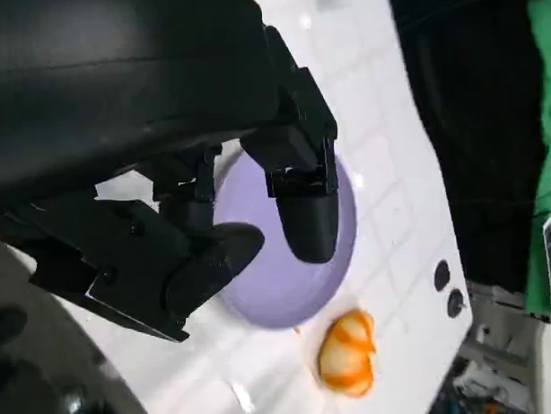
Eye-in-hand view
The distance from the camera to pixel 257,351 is 0.37 m.
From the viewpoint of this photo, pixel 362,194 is 0.47 m away.
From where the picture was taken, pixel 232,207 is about 0.33 m away.
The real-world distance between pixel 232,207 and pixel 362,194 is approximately 0.21 m.
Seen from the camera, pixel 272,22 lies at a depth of 0.36 m.
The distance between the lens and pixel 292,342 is 0.40 m.
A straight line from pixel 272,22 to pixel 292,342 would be 0.35 m long.
